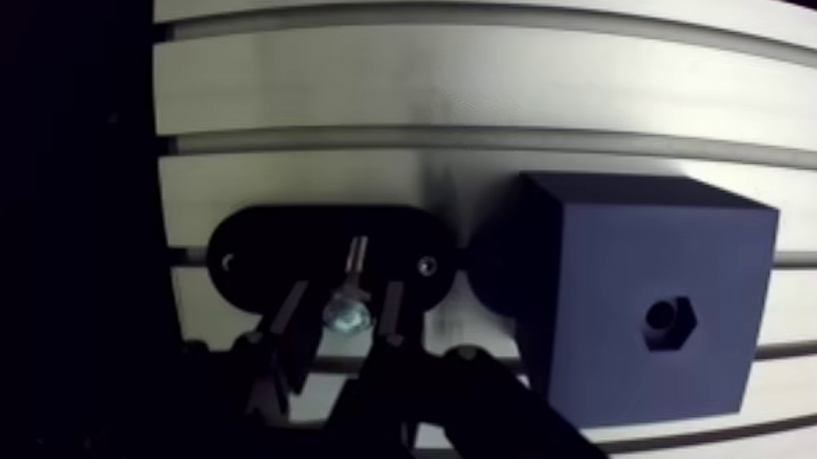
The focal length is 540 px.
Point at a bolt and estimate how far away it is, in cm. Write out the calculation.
Pixel: (347, 315)
Edge pixels: (342, 332), (354, 298)
Apparent size = √((354 − 342)² + (332 − 298)²) = 36 px
Actual size ≈ 1.2 cm
Depth = focal length × actual size / apparent size = 540 × 1.2 / 36 = 18.0 cm
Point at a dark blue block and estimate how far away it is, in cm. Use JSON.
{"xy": [645, 248], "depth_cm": 14.7}
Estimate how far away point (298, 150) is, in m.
0.207
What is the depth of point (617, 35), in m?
0.196
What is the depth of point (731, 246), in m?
0.147
